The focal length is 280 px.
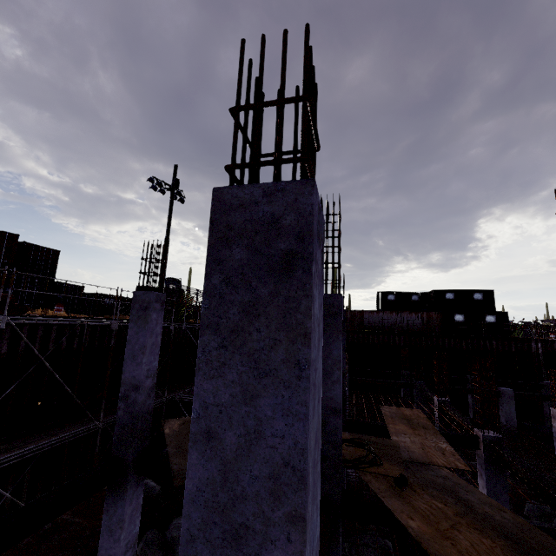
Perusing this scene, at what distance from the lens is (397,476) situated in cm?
602

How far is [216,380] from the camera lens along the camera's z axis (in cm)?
143

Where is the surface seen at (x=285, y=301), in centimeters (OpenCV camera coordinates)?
(4, 12, 141)

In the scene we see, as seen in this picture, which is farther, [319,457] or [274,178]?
[274,178]

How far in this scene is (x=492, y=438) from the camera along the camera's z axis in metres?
9.12

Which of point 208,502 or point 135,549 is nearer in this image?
point 208,502

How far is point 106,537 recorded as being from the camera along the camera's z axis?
6605 mm

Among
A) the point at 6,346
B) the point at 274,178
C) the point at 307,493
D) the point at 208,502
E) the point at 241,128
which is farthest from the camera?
the point at 6,346

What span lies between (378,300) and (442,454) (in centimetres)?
2994

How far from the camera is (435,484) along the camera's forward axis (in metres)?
6.27

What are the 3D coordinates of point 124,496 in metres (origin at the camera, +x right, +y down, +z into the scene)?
(-3.68, 5.24, 6.67)

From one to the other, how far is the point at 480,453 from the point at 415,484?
497 cm

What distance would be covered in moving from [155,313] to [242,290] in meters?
7.01

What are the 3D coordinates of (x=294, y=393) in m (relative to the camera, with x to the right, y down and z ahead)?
(0.08, 0.55, 1.32)

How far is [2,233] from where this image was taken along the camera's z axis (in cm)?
1741

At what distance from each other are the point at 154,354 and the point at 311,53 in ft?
25.1

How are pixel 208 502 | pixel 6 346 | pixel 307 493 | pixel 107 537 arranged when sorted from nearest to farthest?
pixel 307 493, pixel 208 502, pixel 107 537, pixel 6 346

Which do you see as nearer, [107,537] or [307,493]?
[307,493]

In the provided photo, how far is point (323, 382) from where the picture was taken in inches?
237

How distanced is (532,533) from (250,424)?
6.84m

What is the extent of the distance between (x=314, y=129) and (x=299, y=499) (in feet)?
6.90

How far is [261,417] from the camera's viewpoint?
4.40 feet

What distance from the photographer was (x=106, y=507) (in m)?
6.74
